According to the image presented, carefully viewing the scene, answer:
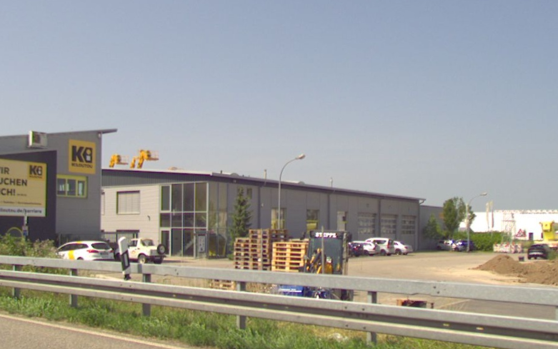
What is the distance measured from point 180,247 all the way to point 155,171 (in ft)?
22.5

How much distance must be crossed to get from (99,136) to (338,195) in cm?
3144

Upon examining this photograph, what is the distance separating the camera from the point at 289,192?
58.2m

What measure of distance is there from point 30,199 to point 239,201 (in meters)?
17.1

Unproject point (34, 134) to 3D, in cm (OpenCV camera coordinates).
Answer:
(-1449, -233, 3617)

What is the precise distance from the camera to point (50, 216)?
1415 inches

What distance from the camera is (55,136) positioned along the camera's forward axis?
37.9 metres

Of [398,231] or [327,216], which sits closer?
[327,216]

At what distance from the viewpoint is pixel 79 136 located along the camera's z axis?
39.2m

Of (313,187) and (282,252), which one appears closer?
(282,252)

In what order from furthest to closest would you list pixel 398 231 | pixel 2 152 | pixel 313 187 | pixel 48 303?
pixel 398 231 > pixel 313 187 > pixel 2 152 > pixel 48 303

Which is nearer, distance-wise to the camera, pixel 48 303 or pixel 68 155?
pixel 48 303

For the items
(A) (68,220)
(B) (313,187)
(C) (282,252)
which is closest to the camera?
(C) (282,252)

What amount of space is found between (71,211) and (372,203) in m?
41.4

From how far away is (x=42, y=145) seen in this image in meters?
36.6

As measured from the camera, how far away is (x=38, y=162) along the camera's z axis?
3556cm

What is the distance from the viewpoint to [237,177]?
5058 centimetres

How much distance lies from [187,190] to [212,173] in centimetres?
822

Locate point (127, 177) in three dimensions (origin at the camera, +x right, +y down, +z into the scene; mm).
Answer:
(-13291, 251, 53614)

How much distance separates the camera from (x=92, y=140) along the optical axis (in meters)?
40.0

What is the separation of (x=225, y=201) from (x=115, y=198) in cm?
1093

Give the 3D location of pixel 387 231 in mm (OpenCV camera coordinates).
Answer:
(13688, 7085, 80249)

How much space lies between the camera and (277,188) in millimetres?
56383
